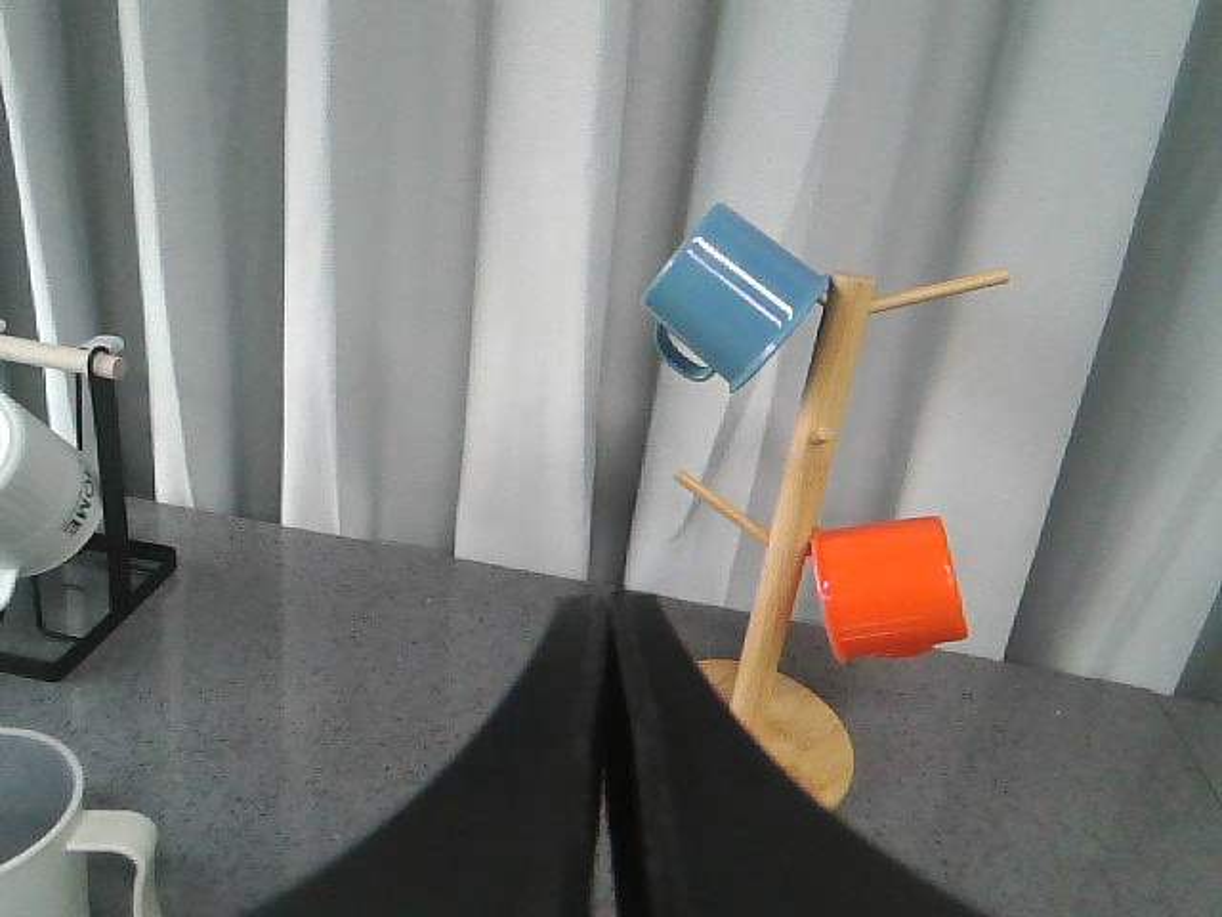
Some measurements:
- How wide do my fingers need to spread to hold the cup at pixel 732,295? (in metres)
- 0.066 m.
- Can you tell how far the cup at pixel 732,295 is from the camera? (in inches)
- 17.4 in.
